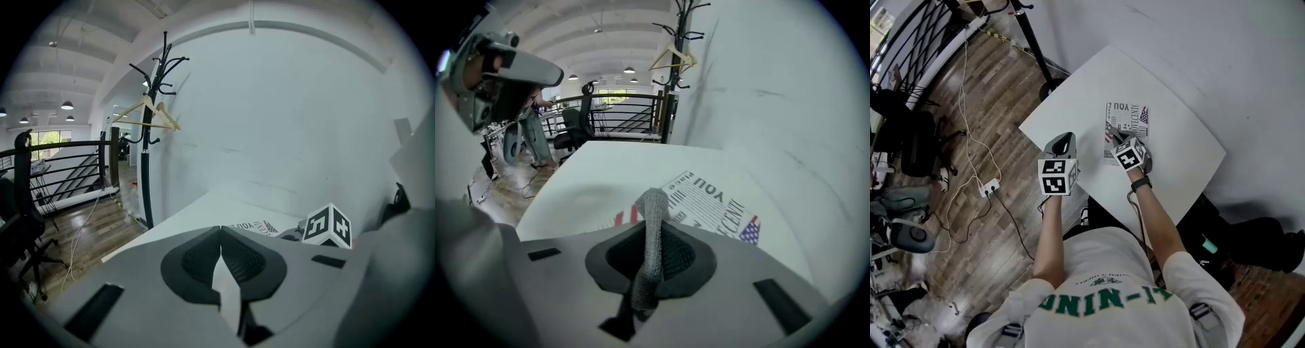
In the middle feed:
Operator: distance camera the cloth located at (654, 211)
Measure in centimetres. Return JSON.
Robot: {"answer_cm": 9.5}
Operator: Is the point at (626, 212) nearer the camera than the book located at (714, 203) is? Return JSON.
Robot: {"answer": true}
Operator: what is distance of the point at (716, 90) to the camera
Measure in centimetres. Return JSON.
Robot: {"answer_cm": 43.4}
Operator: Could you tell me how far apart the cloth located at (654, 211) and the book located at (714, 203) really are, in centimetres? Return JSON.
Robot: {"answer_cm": 10.9}
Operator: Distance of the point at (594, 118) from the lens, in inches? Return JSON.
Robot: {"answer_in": 81.2}
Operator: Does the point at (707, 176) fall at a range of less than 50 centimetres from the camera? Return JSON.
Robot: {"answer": true}
